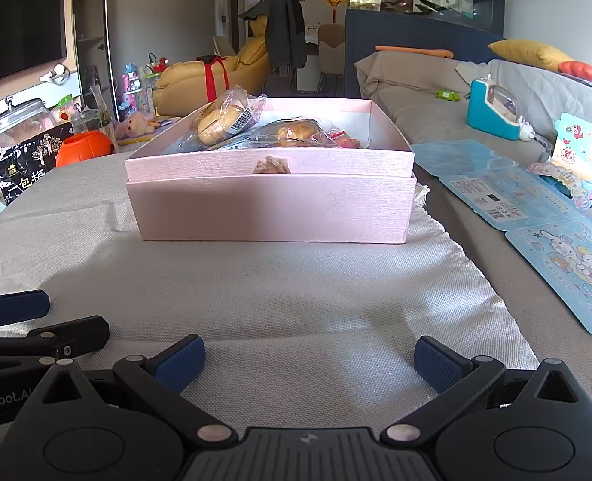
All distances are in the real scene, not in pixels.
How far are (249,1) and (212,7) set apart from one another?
0.883 m

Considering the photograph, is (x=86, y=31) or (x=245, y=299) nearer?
(x=245, y=299)

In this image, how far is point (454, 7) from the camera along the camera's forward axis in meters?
1.444

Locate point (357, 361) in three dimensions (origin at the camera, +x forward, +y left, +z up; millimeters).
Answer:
(143, -29, -57)

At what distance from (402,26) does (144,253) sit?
1.863m

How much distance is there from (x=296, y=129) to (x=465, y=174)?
0.461 metres

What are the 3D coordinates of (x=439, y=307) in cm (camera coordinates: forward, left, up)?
(16.6, -8.1, -3.7)

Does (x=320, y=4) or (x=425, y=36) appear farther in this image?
(x=320, y=4)

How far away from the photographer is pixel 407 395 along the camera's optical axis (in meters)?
0.125

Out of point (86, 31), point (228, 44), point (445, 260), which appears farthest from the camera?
point (228, 44)

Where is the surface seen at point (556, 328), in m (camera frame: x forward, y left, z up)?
(0.238, -0.266, -0.085)

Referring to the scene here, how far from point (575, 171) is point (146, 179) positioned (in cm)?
97.9

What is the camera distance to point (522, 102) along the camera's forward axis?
1.023 meters

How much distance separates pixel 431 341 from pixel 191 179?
0.560 ft

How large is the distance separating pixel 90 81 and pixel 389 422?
2.986m

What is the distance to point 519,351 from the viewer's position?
5.16 inches

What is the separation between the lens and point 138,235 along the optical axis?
0.787 ft

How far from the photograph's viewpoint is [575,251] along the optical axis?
1.059 ft

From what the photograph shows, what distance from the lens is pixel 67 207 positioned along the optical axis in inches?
11.76

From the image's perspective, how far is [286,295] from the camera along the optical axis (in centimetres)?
18.1

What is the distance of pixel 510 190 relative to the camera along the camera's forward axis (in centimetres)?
47.8

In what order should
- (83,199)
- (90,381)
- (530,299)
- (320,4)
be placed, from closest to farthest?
(90,381), (530,299), (83,199), (320,4)

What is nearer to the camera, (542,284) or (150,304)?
(150,304)
